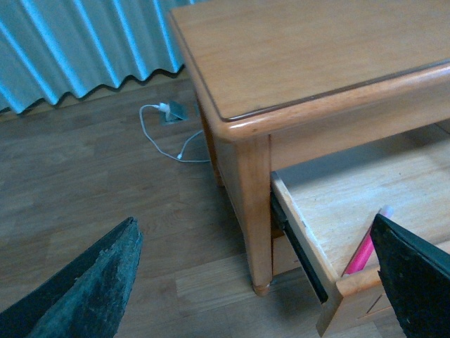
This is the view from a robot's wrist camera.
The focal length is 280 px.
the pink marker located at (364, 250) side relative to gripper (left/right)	right
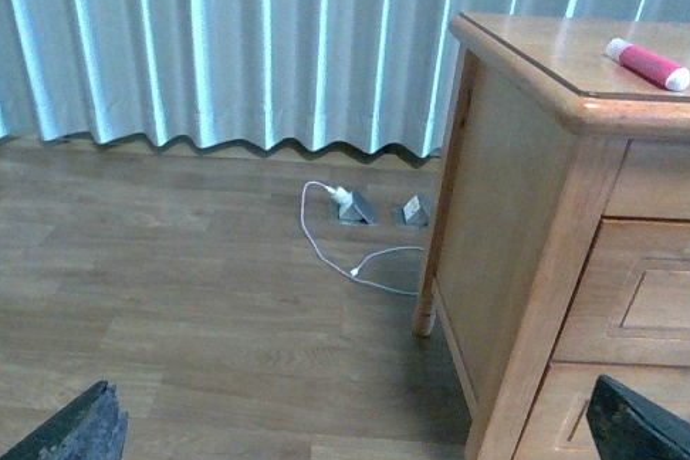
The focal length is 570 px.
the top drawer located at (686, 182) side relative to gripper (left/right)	right
